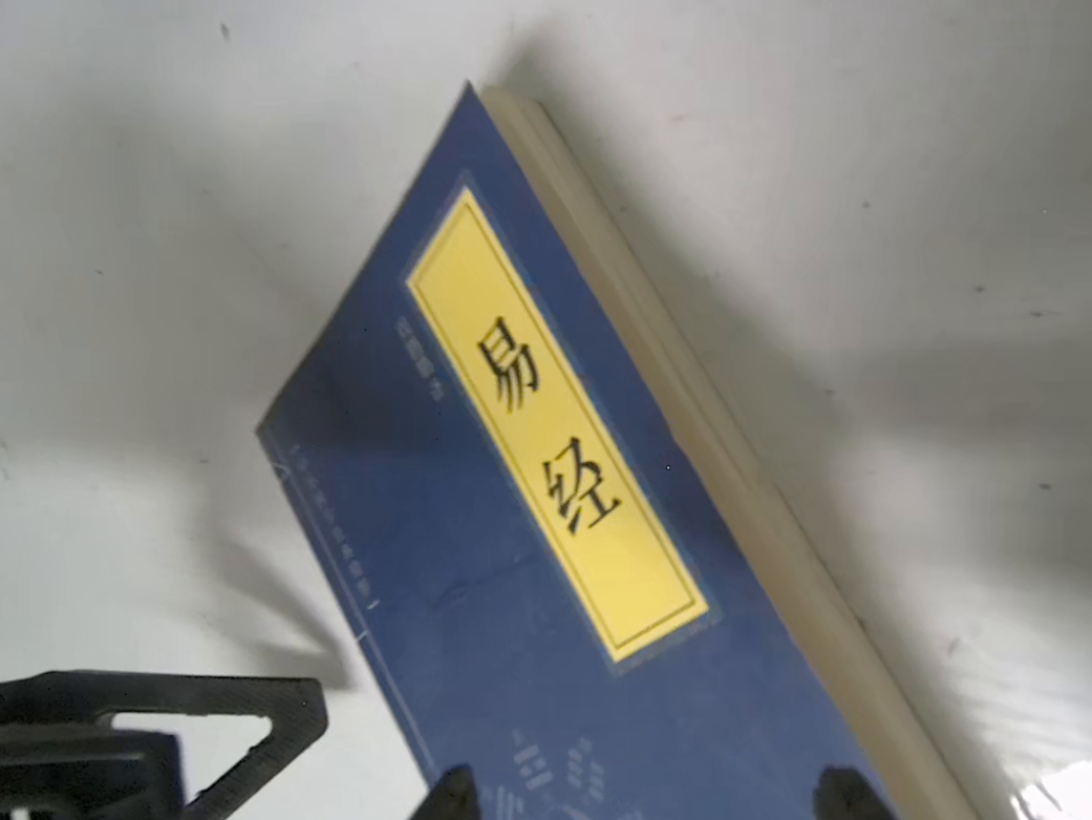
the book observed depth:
144 mm
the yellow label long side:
92 mm
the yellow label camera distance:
143 mm
